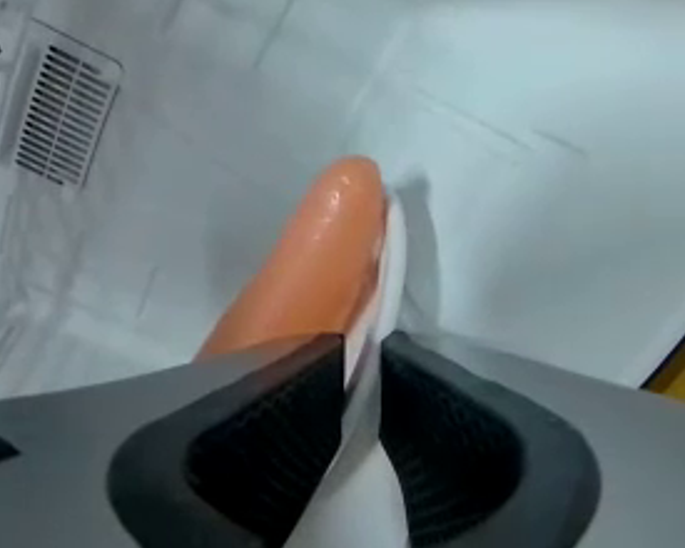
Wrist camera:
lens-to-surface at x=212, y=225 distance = 263 mm
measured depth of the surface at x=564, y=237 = 87 mm
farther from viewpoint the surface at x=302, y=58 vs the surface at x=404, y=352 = the surface at x=302, y=58
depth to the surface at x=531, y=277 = 95 mm
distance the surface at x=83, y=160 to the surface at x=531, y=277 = 266 mm
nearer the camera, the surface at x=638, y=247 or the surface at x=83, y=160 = the surface at x=638, y=247
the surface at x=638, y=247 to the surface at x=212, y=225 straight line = 250 mm
